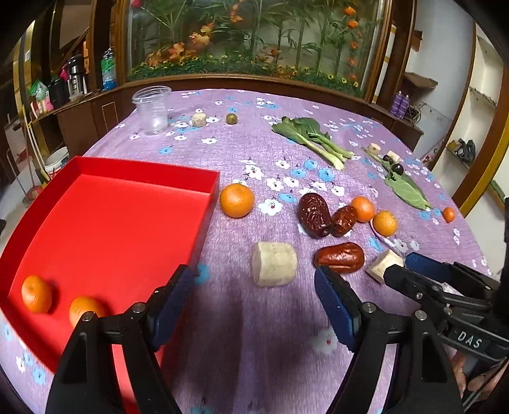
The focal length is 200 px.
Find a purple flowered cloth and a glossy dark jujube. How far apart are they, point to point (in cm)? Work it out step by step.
Purple flowered cloth: at (258, 350), depth ≈ 11.9 cm
Glossy dark jujube: at (313, 213), depth ≈ 18.9 cm
Offset across the image ≈ 11.5 cm
Depth offset = 18.9 - 11.9 = 7.0 cm
Total distance = √(offset across the image² + depth offset²) = √(11.5² + 7.0²) = 13.5 cm
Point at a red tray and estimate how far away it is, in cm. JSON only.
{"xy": [110, 229], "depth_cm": 16.4}
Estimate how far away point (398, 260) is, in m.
0.150
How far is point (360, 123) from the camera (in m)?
0.537
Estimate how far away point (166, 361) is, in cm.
10.1
